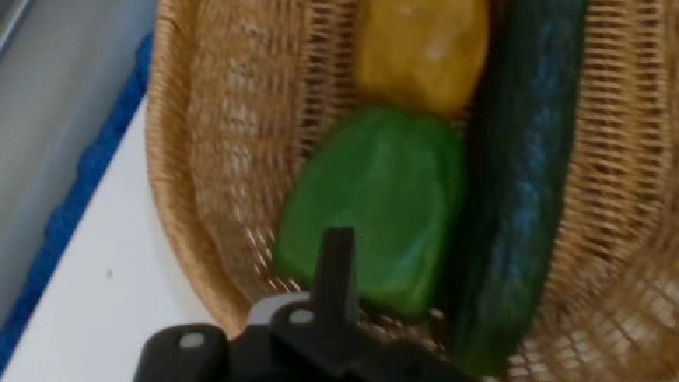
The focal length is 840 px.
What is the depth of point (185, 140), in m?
0.35
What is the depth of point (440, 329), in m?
0.36
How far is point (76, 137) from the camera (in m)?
0.71
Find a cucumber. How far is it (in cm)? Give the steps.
Location: (524, 125)
Endpoints: (488, 63), (579, 76)
Apparent size = sqrt((579 - 488)**2 + (76 - 63)**2) = 92 px
True size ~ 3.9 cm
Depth = focal length * true size / apparent size = 840 * 3.9 / 92 = 35.6 cm
